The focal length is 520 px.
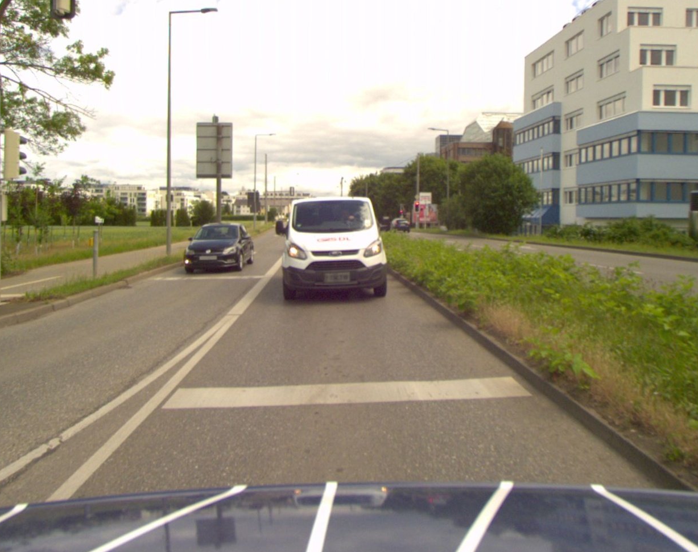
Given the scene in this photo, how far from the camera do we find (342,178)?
6086cm

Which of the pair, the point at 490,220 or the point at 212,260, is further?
the point at 490,220

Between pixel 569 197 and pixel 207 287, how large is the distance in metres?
47.0

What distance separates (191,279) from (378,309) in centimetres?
701

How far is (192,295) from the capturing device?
11556mm

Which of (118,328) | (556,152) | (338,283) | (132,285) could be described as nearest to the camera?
(118,328)

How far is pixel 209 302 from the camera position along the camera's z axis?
10.6 meters

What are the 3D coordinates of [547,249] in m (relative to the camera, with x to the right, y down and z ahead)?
(9.13, -1.32, 24.21)

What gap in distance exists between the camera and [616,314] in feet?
20.9

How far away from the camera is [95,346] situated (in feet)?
23.2

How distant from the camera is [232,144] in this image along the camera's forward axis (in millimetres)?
31630

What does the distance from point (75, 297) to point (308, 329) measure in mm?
5244

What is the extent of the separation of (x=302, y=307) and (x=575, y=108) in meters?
48.6

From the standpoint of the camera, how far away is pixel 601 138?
43.7 meters

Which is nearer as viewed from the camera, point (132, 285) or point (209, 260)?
point (132, 285)

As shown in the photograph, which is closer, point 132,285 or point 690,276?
point 132,285

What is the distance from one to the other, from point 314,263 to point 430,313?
7.07ft

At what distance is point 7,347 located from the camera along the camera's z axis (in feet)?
23.2

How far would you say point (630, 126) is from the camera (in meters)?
39.7

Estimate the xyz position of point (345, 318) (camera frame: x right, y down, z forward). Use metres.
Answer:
(-0.07, 0.67, 8.56)

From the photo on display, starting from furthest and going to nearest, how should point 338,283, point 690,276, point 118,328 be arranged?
point 690,276 > point 338,283 > point 118,328

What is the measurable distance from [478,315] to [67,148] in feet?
60.9

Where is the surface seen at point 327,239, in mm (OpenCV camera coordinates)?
(-409, -722, 9827)
